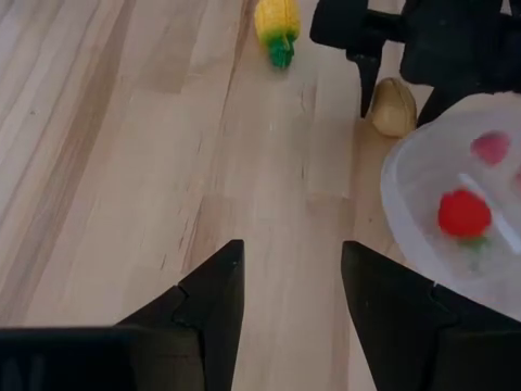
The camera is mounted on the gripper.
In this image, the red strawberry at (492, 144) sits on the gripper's right.
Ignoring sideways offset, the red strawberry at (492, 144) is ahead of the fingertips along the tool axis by 24.8 centimetres.
